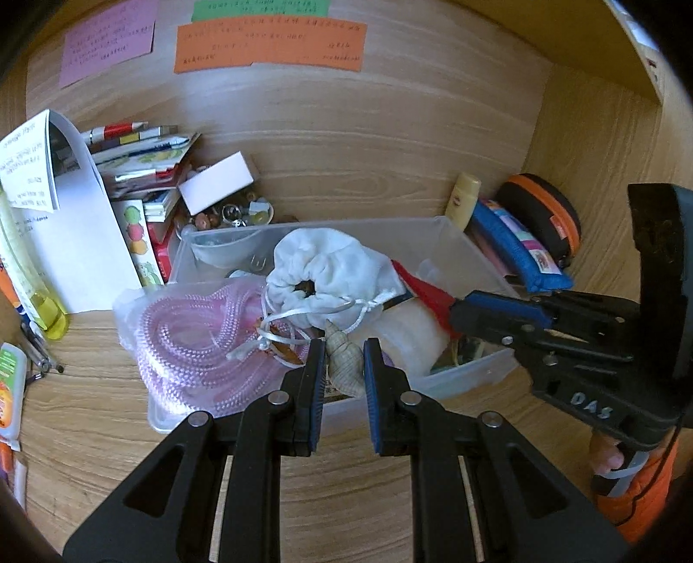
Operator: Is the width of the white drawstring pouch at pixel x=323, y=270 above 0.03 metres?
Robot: Yep.
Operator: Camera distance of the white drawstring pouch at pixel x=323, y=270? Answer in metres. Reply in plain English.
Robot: The depth of the white drawstring pouch at pixel x=323, y=270 is 0.135 metres.
